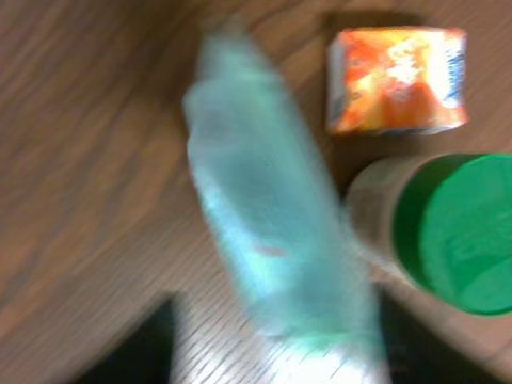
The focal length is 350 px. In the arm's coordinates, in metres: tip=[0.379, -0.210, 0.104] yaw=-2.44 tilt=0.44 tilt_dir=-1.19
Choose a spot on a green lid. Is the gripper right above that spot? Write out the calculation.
Green lid: at (479, 229)
Spot straight below the gripper: (241, 246)
Gap right in the picture: about 0.086 m
Gap up in the picture: about 0.021 m
Picture right, in the arm's axes = (cos(yaw), sin(yaw)) = (cos(-2.44), sin(-2.44)) = (-0.764, -0.645)
Picture up, in the arm's axes = (-sin(yaw), cos(yaw)) = (0.645, -0.764)
Move = gap right * picture right + gap up * picture up = 0.086 * (-0.764, -0.645) + 0.021 * (0.645, -0.764) = (-0.052, -0.072) m
Goal = tip + move = (0.379, -0.210) + (-0.052, -0.072) = (0.327, -0.282) m
Length of the move = sqrt((-0.052)^2 + (-0.072)^2) = 0.089 m
Lined up (within 0.02 m)? 0.089 >= 0.02, so no
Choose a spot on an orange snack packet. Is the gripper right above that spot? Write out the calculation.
Orange snack packet: at (396, 65)
Spot straight below the gripper: (241, 246)
Gap right in the picture: about 0.079 m
Gap up in the picture: about 0.102 m
Picture right, in the arm's axes = (cos(yaw), sin(yaw)) = (cos(-2.44), sin(-2.44)) = (-0.764, -0.645)
Picture up, in the arm's axes = (-sin(yaw), cos(yaw)) = (0.645, -0.764)
Move = gap right * picture right + gap up * picture up = 0.079 * (-0.764, -0.645) + 0.102 * (0.645, -0.764) = (0.005, -0.129) m
Goal = tip + move = (0.379, -0.210) + (0.005, -0.129) = (0.384, -0.339) m
Length of the move = sqrt(0.005^2 + (-0.129)^2) = 0.129 m
Lined up (within 0.02 m)? 0.129 >= 0.02, so no
